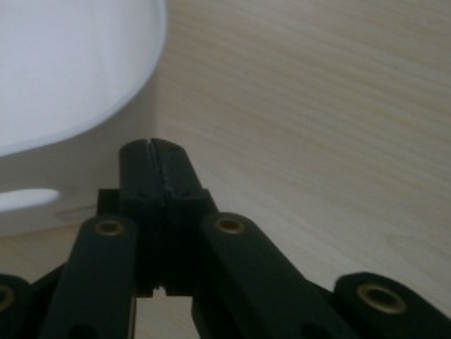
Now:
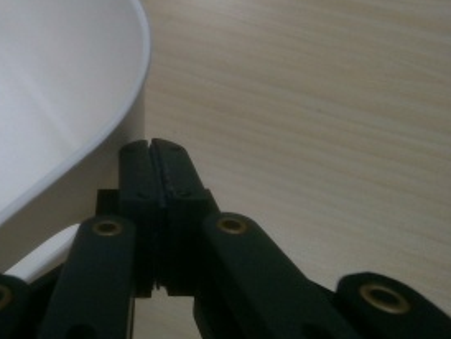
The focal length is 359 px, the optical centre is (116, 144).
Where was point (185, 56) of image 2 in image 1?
[264, 4]
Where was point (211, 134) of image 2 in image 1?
[281, 78]
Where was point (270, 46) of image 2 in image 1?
[354, 2]
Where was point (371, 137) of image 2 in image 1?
[449, 99]
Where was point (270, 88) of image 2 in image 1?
[348, 41]
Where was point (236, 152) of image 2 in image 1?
[304, 97]
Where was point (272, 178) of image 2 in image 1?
[337, 125]
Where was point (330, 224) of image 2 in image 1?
[390, 174]
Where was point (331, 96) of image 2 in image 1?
[412, 55]
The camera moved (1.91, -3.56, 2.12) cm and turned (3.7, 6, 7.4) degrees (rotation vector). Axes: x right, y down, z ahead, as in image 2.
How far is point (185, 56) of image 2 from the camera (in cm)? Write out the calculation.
Same point in image 1: (264, 4)
Lens distortion: small
Without the rotation = (264, 4) rotated by (-3.7, -6, -7.4) degrees = (202, 20)
Disparity in y = 20 - 56 = -36 px
Pixels from centre = 20 - 144 = -124 px
Depth = (focal length · move down - pixels from centre · move ahead) / disparity = (359 · (-3.56) - (-124) · 2.12) / (-36) = (-1278.04 - (-262.88)) / (-36) = -1015.16 / (-36) = 28.2 cm
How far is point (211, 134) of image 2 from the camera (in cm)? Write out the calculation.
Same point in image 1: (281, 78)
Lens distortion: small
Without the rotation = (281, 78) rotated by (-3.7, -6, -7.4) degrees = (228, 87)
Disparity in y = 87 - 134 = -47 px
Pixels from centre = 87 - 144 = -57 px
Depth = (focal length · move down - pixels from centre · move ahead) / disparity = (359 · (-3.56) - (-57) · 2.12) / (-47) = (-1278.04 - (-120.84)) / (-47) = -1157.2 / (-47) = 24.6 cm
